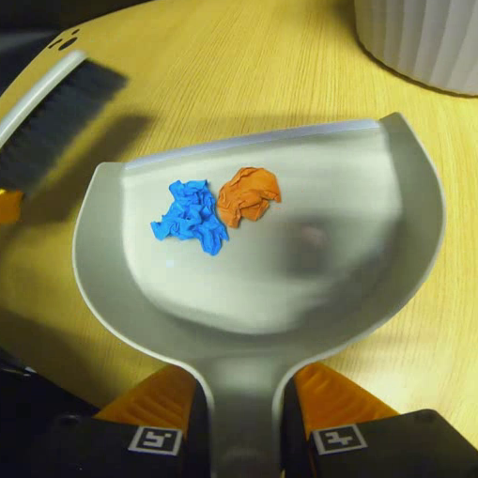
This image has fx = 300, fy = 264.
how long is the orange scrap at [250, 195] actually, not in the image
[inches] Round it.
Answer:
Roughly 2 inches.
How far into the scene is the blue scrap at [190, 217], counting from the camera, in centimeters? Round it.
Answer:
Around 19 centimeters.
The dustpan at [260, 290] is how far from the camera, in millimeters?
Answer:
The dustpan at [260, 290] sits about 162 millimeters away.
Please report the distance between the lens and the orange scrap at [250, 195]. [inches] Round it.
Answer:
7 inches, roughly.
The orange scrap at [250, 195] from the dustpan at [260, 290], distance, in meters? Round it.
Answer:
Just about 0.06 meters.
